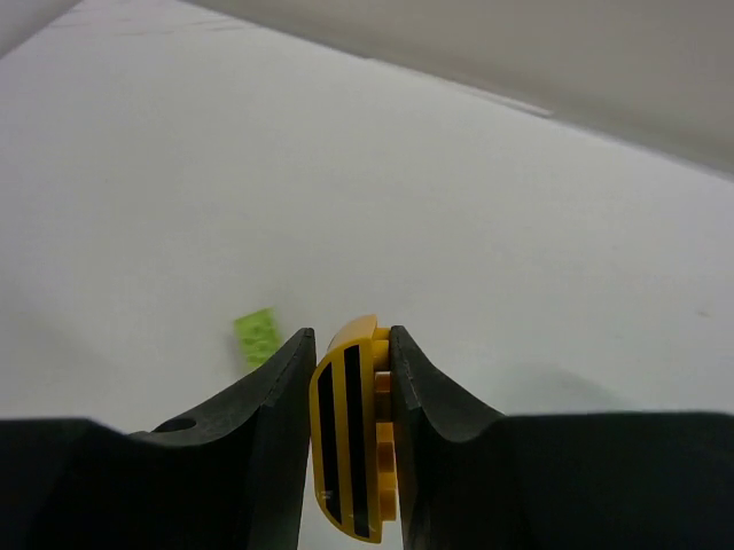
### Need depth of the curved yellow brick at 342,450 from the camera.
12.1cm.

### Need depth of the surface at 151,254 from the camera.
41.9cm.

### Need depth of the surface at 396,224 from the camera.
44.4cm.

### Need depth of the surface at 352,265 from the camera.
42.0cm.

### Need depth of the surface at 492,170 from the camera.
48.2cm.

